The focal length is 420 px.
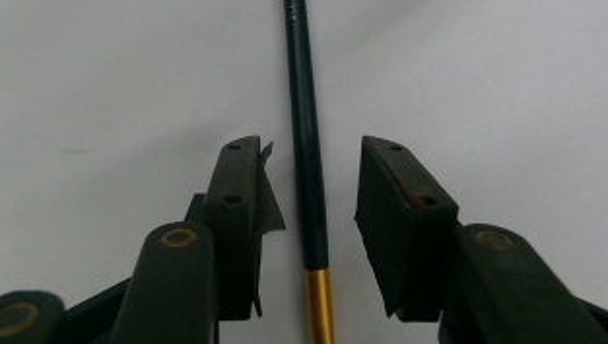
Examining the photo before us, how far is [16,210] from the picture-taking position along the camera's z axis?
0.389 ft

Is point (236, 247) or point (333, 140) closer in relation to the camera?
point (236, 247)

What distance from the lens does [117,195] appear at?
12.0cm

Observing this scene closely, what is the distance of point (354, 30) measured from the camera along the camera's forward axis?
0.12 metres

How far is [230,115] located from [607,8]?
0.373 ft

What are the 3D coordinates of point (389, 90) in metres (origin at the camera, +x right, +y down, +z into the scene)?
(0.025, -0.024, 0.123)

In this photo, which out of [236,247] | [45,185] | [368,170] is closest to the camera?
[236,247]

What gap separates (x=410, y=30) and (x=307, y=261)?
0.07 m

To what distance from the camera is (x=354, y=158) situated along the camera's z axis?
12.5cm

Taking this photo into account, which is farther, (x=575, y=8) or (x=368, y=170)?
(x=575, y=8)

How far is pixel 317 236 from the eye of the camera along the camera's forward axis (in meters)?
0.12

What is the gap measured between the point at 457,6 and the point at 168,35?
0.275ft

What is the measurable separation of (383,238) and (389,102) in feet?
0.17

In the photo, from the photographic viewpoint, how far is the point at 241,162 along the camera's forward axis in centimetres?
8.8

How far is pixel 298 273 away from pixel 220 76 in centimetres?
6.2

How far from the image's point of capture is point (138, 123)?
0.12 m

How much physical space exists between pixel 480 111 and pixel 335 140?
4.4 centimetres

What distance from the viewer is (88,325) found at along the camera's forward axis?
6.1cm

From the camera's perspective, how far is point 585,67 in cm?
12.7

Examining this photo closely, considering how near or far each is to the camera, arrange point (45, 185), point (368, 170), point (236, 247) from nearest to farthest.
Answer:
point (236, 247), point (368, 170), point (45, 185)

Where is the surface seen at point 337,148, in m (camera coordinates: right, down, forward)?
(0.009, -0.007, 0.124)

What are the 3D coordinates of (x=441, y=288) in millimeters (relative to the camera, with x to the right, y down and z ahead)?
(24, 21, 77)

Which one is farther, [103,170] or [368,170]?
[103,170]
